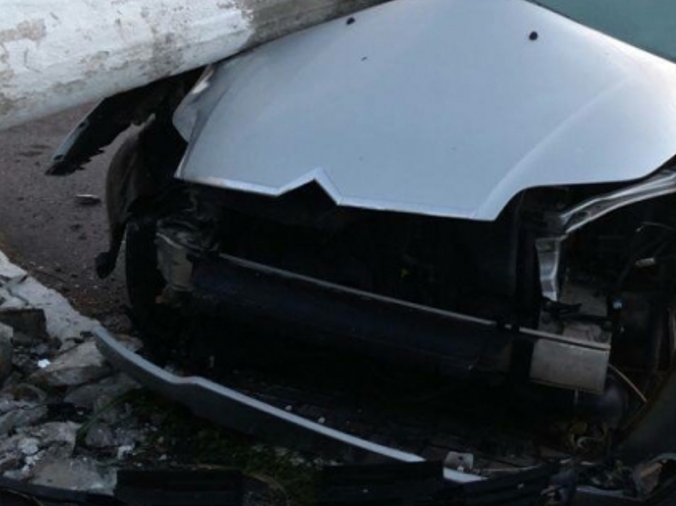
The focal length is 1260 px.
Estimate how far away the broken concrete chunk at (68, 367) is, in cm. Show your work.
Endpoints: (35, 383), (100, 352)
Actual span ≈ 24.4 cm
Apparent span = √((100 - 35)² + (383 - 352)²) = 72 px
Depth = focal length · actual span / apparent span = 1260 · 24.4 / 72 = 427.0 cm
